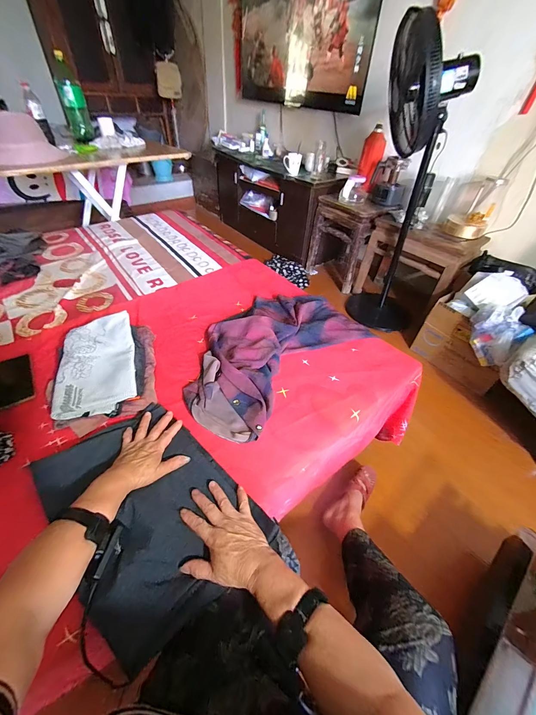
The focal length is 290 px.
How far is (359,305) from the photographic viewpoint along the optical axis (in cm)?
200.8

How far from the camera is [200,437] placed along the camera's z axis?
60.0 centimetres

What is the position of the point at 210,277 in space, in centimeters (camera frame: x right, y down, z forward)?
(-22.2, -30.8, 111.4)

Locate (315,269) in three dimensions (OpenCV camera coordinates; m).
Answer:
(0.381, -0.699, 2.293)

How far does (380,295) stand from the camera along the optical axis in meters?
1.898

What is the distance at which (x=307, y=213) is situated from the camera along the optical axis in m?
2.132

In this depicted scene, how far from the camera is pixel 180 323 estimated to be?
0.901 metres

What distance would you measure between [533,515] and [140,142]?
96.75 inches

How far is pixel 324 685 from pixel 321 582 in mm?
718

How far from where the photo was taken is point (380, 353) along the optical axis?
785 millimetres

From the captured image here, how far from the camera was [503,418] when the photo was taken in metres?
1.322

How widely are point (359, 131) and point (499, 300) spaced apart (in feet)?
4.807

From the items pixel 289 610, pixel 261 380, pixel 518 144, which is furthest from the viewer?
pixel 518 144

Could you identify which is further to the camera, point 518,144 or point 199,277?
point 518,144

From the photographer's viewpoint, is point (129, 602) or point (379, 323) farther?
point (379, 323)

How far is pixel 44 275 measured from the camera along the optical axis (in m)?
1.071

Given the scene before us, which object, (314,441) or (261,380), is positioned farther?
(261,380)

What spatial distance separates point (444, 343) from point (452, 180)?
3.219ft

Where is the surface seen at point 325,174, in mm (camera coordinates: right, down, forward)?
(462, -1459, 2308)

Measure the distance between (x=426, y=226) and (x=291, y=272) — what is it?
92.8cm

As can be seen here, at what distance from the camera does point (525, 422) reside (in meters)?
1.218

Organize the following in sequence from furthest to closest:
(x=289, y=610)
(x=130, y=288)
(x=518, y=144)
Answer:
(x=518, y=144), (x=130, y=288), (x=289, y=610)

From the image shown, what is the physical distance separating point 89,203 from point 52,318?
135.0cm
